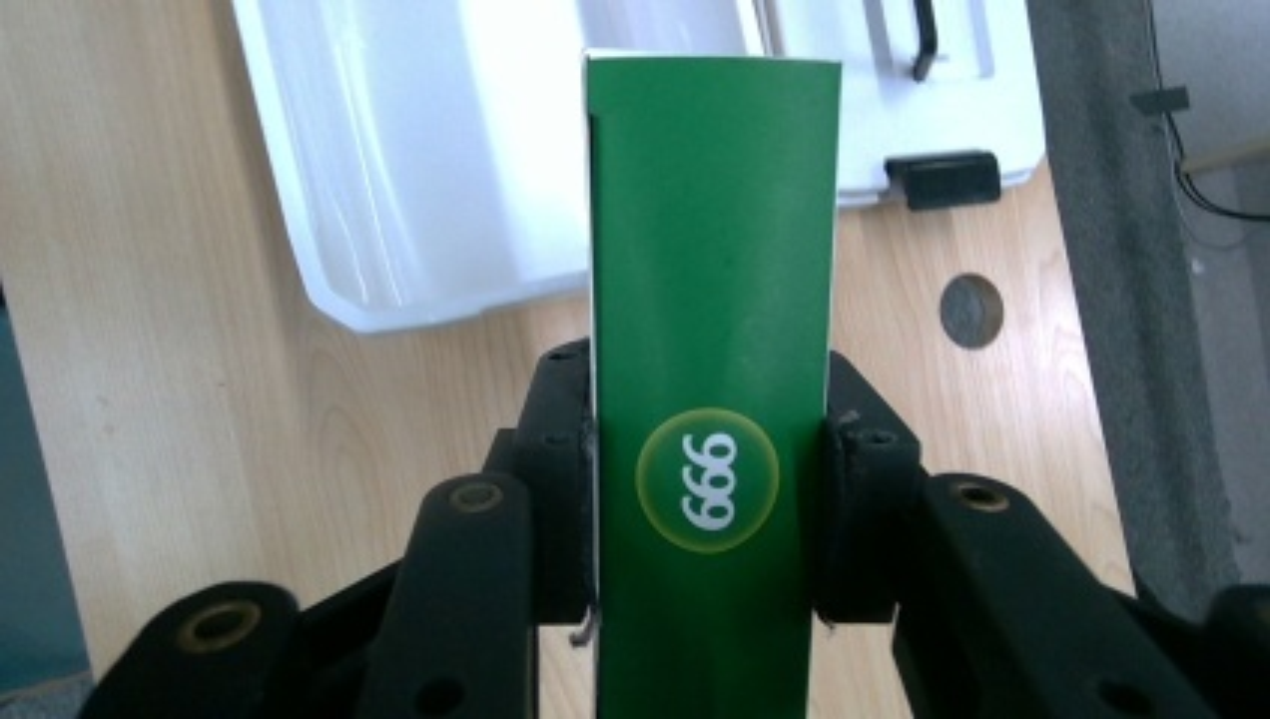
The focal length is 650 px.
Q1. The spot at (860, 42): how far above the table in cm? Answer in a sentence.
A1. It's 2.9 centimetres up.

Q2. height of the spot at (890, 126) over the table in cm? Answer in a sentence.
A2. It's 2.8 centimetres up.

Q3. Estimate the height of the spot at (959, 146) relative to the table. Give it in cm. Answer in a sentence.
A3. It's 2.9 centimetres up.

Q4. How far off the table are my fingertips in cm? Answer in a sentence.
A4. The tips are 24.7 centimetres up.

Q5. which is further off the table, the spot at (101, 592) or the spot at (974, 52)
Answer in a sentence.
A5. The spot at (974, 52) is higher.

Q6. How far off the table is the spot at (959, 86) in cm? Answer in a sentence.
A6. Its height is 2.8 centimetres.

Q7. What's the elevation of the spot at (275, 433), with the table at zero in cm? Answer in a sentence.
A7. It's 0.0 centimetres up.

